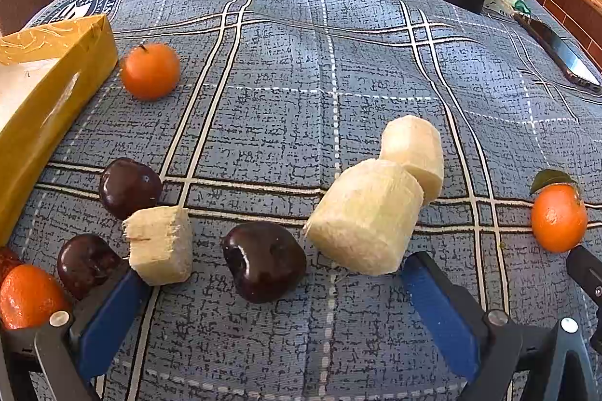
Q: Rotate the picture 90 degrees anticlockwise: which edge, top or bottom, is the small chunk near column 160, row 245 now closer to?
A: bottom
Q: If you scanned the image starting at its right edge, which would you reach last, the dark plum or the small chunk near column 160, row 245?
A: the small chunk
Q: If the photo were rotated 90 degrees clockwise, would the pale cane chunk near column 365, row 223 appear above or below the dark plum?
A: below
